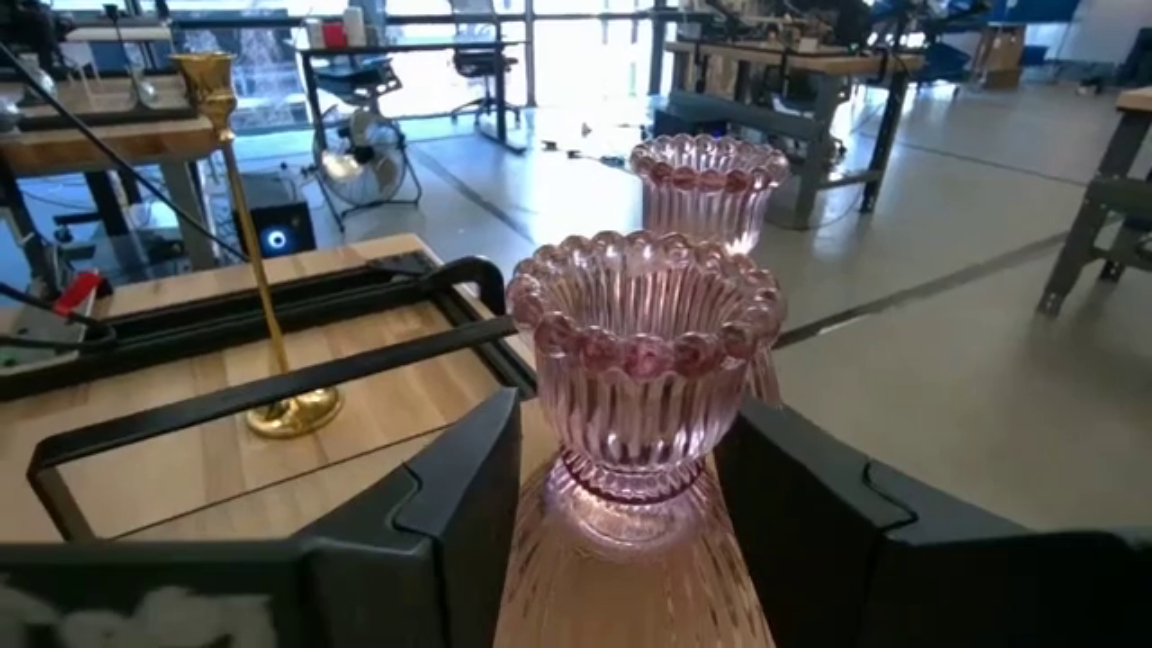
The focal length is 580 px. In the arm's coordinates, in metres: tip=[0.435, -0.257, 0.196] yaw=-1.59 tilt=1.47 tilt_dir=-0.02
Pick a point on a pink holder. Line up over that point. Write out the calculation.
Pink holder: pixel (641, 387)
Going straight down, the gripper lands at: (629, 416)
Gap right in the image ≈ -0.001 m
Gap up in the image ≈ -0.021 m (measured parallel to the ground, though from here the point appears above the landing spot)
Image right, in the arm's axes = (cos(yaw), sin(yaw)) = (cos(-1.59), sin(-1.59)) = (-0.019, -1.000)
Image up, in the arm's axes = (-sin(yaw), cos(yaw)) = (1.000, -0.019)
Move = gap right × image right + gap up × image up = -0.001 × (-0.019, -1.000) + (-0.021) × (1.000, -0.019) = (-0.021, 0.001) m
Goal = tip + move = (0.435, -0.257) + (-0.021, 0.001) = (0.414, -0.256) m
Distance to move = √((-0.021)² + 0.001²) = 0.021 m
Lined up before the move (within 0.02 m)? 0.021 ≥ 0.02, so no
